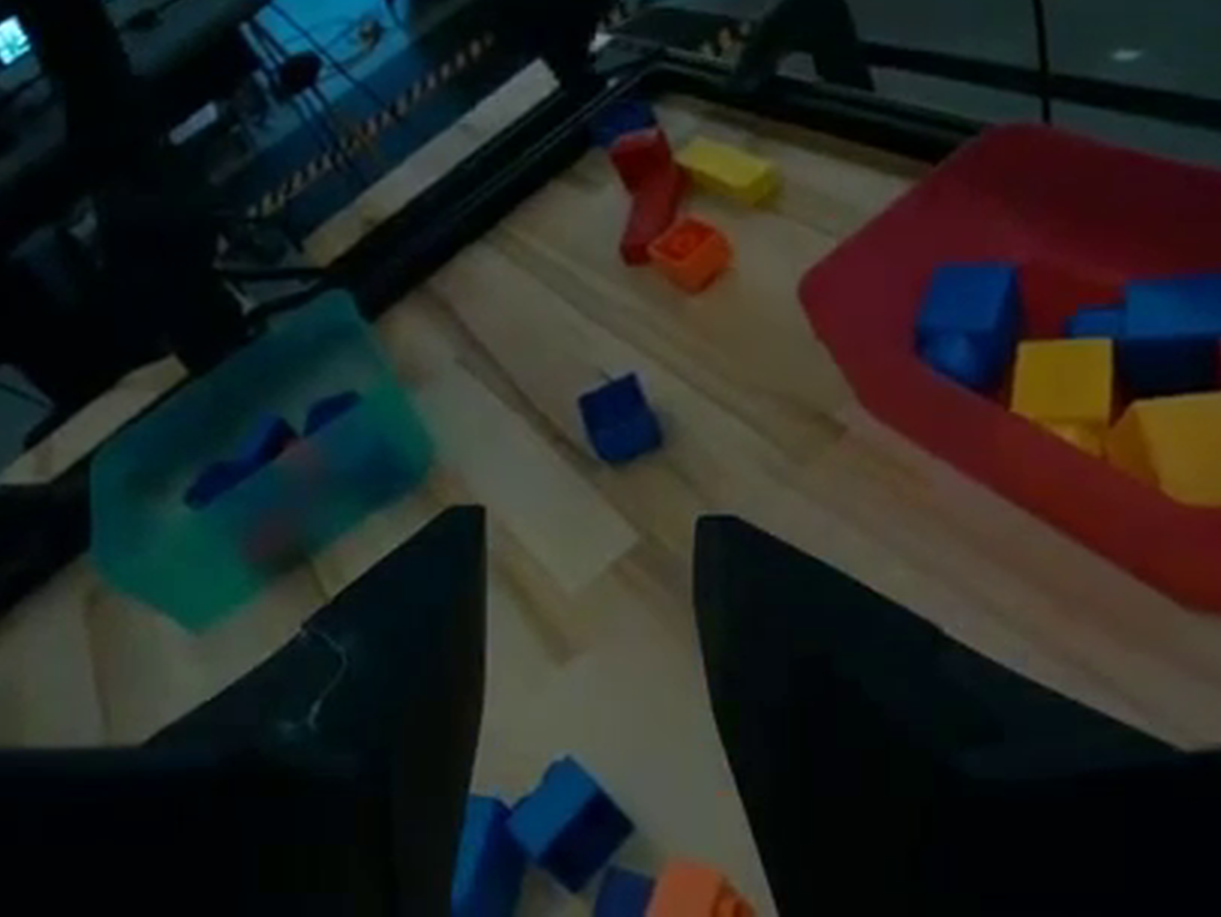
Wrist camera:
Q: Work out which of the blue cube near x=569, y=825 and the red bin is closer to the camera.
A: the blue cube
